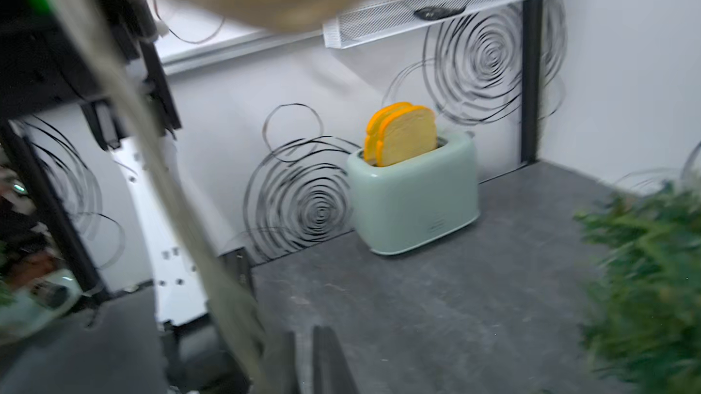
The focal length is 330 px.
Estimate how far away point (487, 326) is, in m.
0.43
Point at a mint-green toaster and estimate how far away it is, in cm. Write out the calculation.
Pixel: (414, 200)
Endpoints: (352, 209), (477, 178)
Size in pixels = √((477 − 352)² + (209 − 178)²) = 129 px
Real size ≈ 22.4 cm
Distance from the camera = focal length × real size / size in pixels = 330 × 22.4 / 129 = 57.3 cm
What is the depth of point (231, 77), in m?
0.60
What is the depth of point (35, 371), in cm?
53.2
